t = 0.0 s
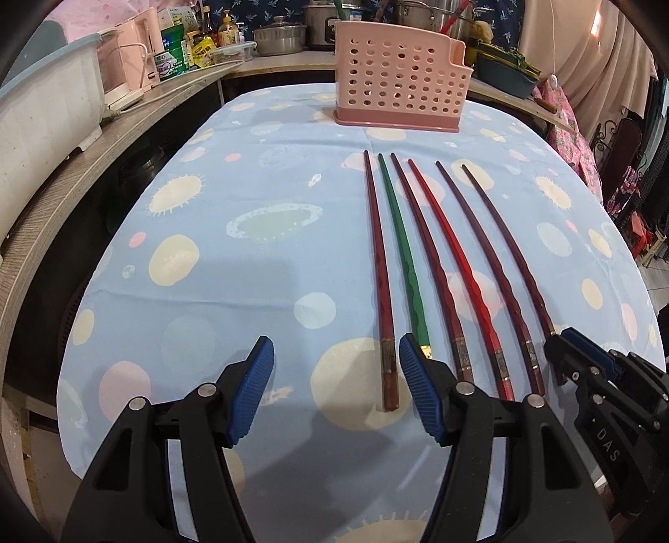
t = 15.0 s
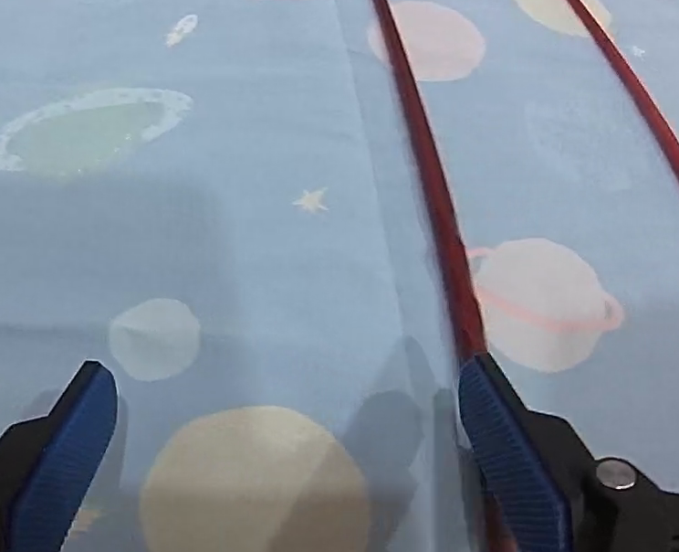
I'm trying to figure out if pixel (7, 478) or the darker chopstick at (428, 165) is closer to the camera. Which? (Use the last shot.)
Pixel (7, 478).
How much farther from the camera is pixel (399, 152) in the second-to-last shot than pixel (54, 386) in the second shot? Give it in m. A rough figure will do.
0.12 metres.
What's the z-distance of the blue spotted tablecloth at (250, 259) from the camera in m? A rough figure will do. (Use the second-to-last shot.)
0.17 metres.
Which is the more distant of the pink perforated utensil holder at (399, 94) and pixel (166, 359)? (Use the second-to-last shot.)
The pink perforated utensil holder at (399, 94).
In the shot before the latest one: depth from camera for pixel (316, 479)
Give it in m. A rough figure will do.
0.09 metres.
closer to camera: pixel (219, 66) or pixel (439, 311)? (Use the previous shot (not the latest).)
Pixel (439, 311).
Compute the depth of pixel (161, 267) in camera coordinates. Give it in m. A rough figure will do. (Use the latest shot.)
0.15 metres.
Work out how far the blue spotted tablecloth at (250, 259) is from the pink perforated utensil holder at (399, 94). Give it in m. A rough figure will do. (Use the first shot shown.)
0.28 metres.
